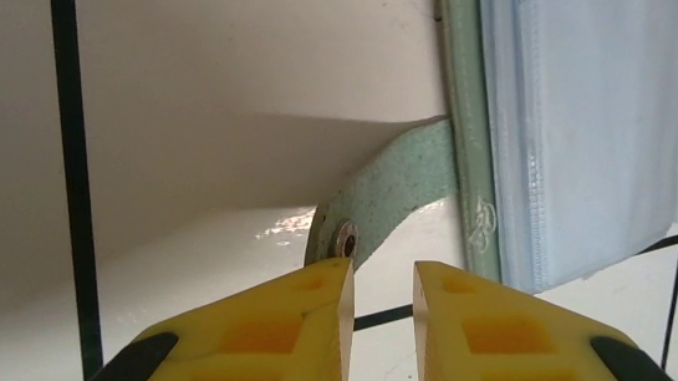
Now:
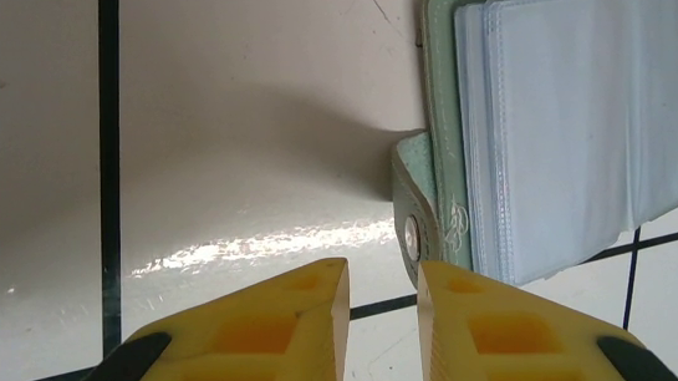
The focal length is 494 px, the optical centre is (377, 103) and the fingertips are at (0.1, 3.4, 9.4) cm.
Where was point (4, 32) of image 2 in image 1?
out of view
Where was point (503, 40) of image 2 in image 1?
[538, 10]
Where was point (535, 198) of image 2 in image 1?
[573, 191]
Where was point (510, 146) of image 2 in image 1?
[545, 132]
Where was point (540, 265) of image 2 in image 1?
[578, 264]
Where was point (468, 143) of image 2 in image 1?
[495, 131]
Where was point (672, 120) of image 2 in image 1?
out of view
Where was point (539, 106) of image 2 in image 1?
[579, 86]
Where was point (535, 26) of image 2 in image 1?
out of view
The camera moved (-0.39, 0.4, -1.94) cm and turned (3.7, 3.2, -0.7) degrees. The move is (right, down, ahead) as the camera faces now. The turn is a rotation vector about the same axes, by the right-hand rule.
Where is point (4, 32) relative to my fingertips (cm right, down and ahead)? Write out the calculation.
Same point in image 1: out of view, so can't triangulate
Estimated depth ≈ 9.8 cm
Right of the camera = (x - centre x) × depth / focal length = (4 - 377) × 9.8 / 494 = -7.4 cm
Down from the camera = (y - centre y) × depth / focal length = (32 - 103) × 9.8 / 494 = -1.4 cm
Offset = (right, down, depth) - fingertips = (-7.4, -1.4, 9.8) - (0.1, 3.4, 9.4) = (-7.5, -4.8, 0.4) cm
If I closed now, would that point be between the fingertips? no
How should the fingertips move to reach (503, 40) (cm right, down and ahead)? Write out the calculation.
Same point in image 1: (538, 10)
Lens distortion: small
Without the rotation = (538, 10) rotated by (-3.7, -3.2, 0.7) degrees = (507, 46)
Shift in y = 46 - 40 = 6 px, too small to triangulate
Estimated depth ≈ 14.8 cm
Right of the camera = (x - centre x) × depth / focal length = (503 - 377) × 14.8 / 494 = 3.8 cm
Down from the camera = (y - centre y) × depth / focal length = (40 - 103) × 14.8 / 494 = -1.9 cm
Offset = (right, down, depth) - fingertips = (3.8, -1.9, 14.8) - (0.1, 3.4, 9.4) = (3.7, -5.3, 5.4) cm
If I closed now, would that point be between the fingertips? no
